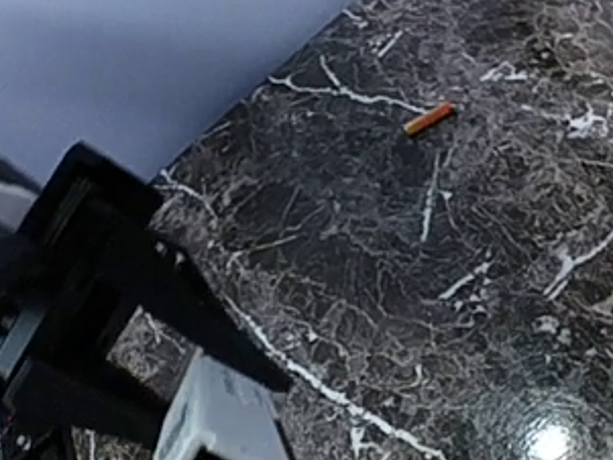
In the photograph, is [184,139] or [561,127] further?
[184,139]

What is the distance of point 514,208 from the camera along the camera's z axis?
1.499 feet

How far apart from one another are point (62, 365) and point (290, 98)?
0.536 meters

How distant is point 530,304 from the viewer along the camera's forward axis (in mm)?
402

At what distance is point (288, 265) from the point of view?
549 millimetres

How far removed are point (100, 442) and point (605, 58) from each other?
1.633 feet

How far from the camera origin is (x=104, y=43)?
72.8 cm

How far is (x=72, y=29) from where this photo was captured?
0.707m

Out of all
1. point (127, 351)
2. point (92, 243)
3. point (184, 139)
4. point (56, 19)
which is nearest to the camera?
point (92, 243)

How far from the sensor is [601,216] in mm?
410

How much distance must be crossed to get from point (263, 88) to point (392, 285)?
1.209ft

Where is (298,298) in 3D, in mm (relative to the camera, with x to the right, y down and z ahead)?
(-6, 51, 521)

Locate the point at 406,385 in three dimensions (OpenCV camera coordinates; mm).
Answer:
(61, 95, 416)

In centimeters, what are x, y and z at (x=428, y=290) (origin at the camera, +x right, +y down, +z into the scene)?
(8.0, 4.0, 45.5)

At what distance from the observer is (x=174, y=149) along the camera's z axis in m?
0.818

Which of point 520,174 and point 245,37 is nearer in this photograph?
point 520,174

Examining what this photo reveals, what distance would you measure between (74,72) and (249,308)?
36.6 cm

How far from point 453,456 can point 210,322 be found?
0.682ft

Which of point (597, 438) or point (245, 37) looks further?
point (245, 37)

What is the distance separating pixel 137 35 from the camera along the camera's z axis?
2.424ft

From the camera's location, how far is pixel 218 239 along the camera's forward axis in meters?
0.627

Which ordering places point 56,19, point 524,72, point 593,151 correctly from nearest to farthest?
point 593,151 < point 524,72 < point 56,19

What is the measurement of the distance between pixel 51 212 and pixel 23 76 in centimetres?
55.7
